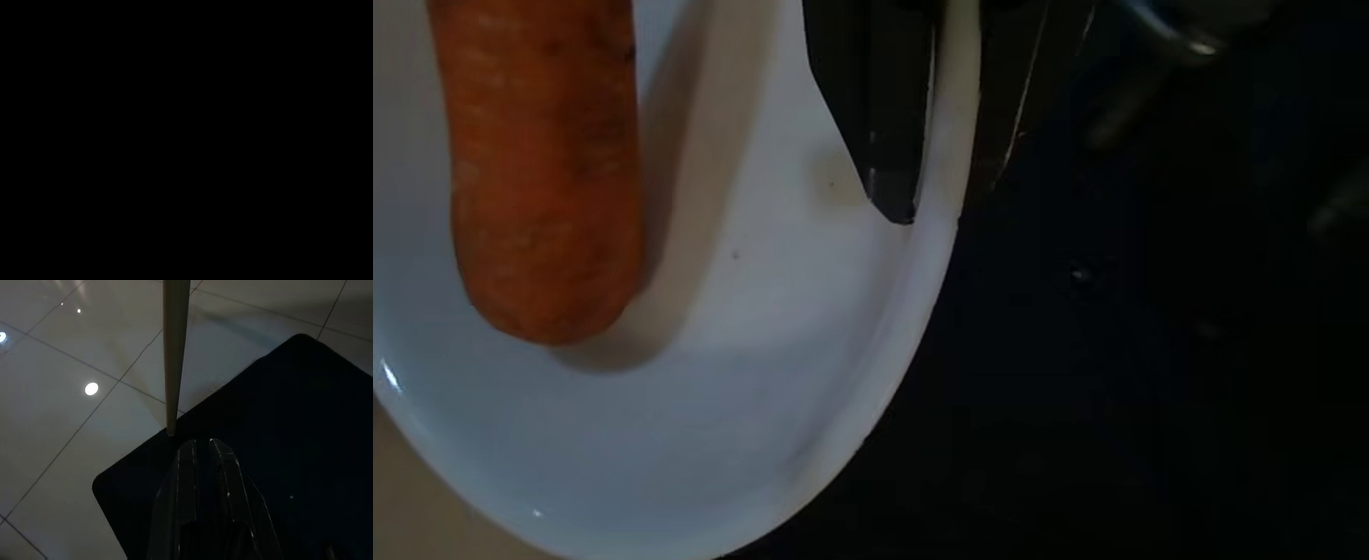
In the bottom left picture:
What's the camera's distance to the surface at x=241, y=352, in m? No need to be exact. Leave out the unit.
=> 0.91
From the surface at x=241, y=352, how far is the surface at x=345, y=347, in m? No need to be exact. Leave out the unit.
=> 0.40
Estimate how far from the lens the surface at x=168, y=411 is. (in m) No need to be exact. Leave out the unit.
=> 0.68
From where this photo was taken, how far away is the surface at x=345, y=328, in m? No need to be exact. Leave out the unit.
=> 0.93
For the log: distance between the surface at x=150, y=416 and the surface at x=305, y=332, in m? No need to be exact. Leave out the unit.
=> 0.70
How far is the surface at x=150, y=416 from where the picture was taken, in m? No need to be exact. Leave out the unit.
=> 0.86
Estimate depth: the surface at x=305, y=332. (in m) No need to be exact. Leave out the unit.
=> 0.94
